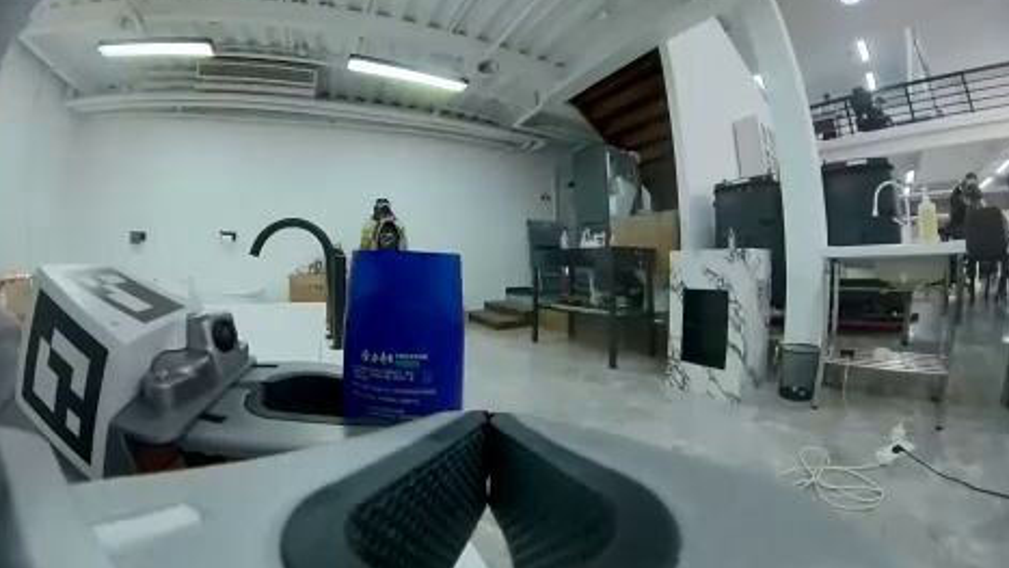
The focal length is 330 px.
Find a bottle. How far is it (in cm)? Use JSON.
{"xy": [405, 333], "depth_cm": 13.1}
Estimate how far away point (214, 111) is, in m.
2.985
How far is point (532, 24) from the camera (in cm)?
254.6
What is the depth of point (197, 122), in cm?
291.7
